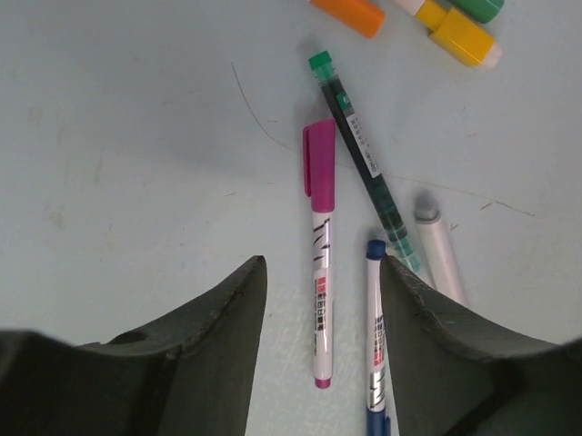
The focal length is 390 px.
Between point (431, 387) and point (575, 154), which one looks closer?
point (431, 387)

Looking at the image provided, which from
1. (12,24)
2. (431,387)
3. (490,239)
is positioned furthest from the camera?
(490,239)

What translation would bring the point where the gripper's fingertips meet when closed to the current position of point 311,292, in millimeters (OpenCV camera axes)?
(-1, 20, 55)

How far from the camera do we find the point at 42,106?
17.7cm

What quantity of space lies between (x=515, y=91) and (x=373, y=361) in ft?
0.506

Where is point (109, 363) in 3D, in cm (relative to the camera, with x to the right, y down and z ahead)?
(-2.0, 1.6, 4.5)

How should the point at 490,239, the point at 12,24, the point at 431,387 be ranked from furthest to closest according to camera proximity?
1. the point at 490,239
2. the point at 12,24
3. the point at 431,387

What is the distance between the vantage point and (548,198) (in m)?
0.189

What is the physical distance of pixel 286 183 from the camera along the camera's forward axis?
18.7 centimetres

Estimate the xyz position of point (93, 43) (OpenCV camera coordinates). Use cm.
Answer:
(-8.1, -7.3, 16.9)

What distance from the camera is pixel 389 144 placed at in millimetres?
181

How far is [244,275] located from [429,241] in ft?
0.344

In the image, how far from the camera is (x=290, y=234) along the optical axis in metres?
0.194

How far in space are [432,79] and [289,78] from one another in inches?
2.56

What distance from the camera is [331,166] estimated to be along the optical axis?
17.6 cm

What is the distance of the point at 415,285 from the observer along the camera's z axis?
107 millimetres

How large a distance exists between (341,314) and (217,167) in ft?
0.325

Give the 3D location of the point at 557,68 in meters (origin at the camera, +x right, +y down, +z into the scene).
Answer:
(0.126, -0.071, 0.171)

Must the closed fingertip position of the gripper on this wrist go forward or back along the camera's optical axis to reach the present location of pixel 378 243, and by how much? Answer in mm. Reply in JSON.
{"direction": "forward", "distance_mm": 42}

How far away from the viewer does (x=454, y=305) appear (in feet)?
0.310

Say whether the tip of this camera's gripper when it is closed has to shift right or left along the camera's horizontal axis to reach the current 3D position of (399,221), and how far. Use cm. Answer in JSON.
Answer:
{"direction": "right", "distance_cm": 4.1}

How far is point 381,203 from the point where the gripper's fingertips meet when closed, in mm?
51

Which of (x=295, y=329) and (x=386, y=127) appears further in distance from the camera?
(x=295, y=329)

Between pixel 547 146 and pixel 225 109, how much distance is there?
6.16 inches

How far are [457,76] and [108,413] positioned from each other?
182mm

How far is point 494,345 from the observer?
0.064 m
